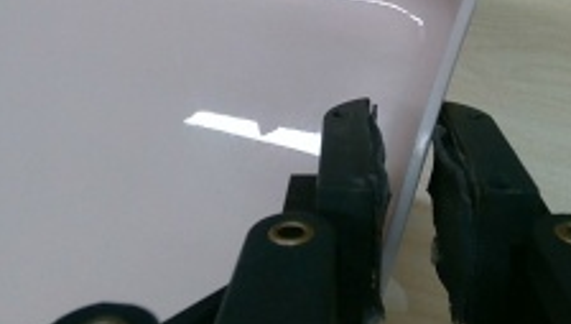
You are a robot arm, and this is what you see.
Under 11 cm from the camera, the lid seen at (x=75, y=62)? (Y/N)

N

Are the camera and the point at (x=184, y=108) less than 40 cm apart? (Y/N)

Y

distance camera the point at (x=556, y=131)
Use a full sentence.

The z-distance from the camera to the point at (x=556, y=131) is 20.0 cm.

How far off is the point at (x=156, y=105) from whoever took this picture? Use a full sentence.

The scene depth at the point at (x=156, y=105) is 18.9 cm.

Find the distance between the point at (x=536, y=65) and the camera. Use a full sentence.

The distance between the lens and the point at (x=536, y=65) is 21.0 cm.

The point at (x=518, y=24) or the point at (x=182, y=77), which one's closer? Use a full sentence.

Comparing the point at (x=182, y=77) and the point at (x=518, y=24), the smaller distance from the camera belongs to the point at (x=182, y=77).

